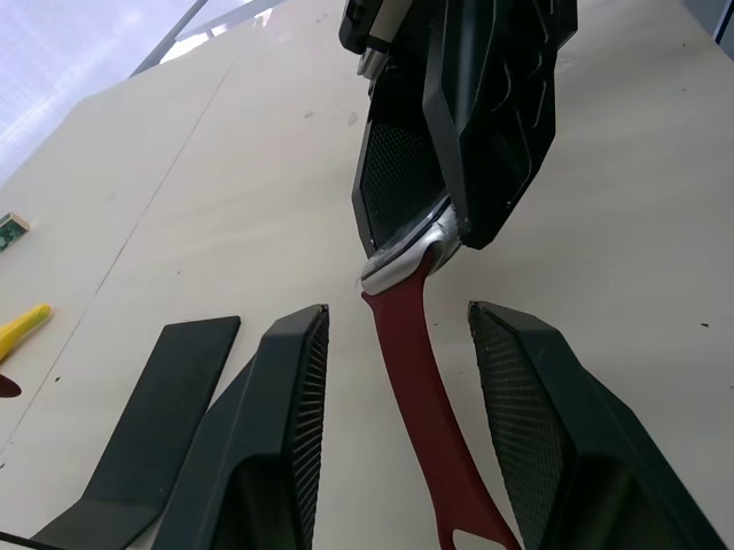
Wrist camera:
The camera sees the spot at pixel (x=438, y=124) at a depth of 9.0 centimetres.
In camera coordinates, the spot at pixel (x=546, y=409) has a depth of 6.3 centimetres.
The camera is separated from the spot at pixel (x=82, y=86) by 86.1 centimetres.
The spot at pixel (x=427, y=248) has a depth from the camera of 10.1 centimetres.
Looking through the camera, the spot at pixel (x=151, y=437) is about 25.6 centimetres away.
The distance of the spot at pixel (x=151, y=437) from the spot at pixel (x=427, y=248) is about 22.9 centimetres.
